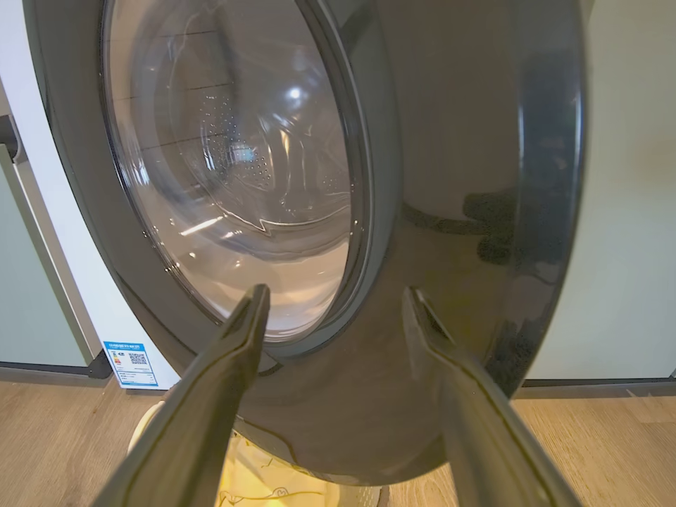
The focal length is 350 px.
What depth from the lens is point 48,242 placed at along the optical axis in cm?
45.6

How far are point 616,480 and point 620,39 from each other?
0.651m

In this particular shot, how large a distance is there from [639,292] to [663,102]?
28.8 cm

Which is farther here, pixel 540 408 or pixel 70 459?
pixel 540 408

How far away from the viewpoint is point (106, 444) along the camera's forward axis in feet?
1.843

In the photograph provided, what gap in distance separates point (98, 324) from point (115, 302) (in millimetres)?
58

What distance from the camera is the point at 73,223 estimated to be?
43.7cm

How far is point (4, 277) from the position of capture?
0.480 meters

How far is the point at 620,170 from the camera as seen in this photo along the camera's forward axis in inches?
15.87

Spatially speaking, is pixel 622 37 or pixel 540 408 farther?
pixel 540 408

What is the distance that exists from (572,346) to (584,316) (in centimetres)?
6.7

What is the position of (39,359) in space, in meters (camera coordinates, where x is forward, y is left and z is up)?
(0.575, 0.514, -0.183)

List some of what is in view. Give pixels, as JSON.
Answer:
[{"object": "door", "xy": [447, 212]}]

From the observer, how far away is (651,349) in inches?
22.94

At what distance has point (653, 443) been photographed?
1.977ft

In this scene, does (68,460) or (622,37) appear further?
(68,460)

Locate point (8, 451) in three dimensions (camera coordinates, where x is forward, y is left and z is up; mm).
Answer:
(541, 545, -329)

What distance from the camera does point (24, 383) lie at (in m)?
0.655
